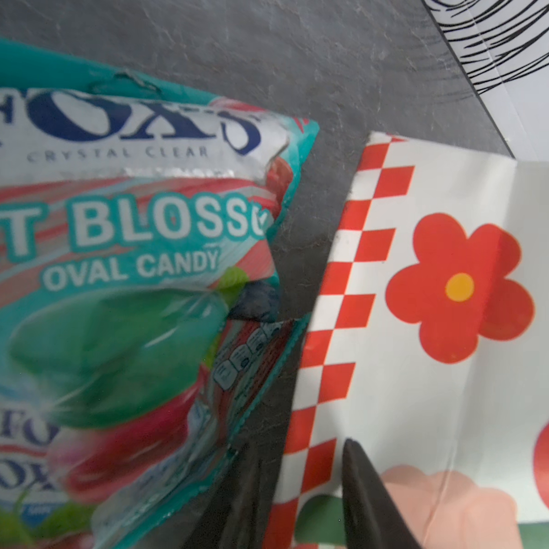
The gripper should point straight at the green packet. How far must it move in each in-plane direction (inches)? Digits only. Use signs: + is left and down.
(2.0, -2.9)
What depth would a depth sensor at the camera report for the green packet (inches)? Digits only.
2.7
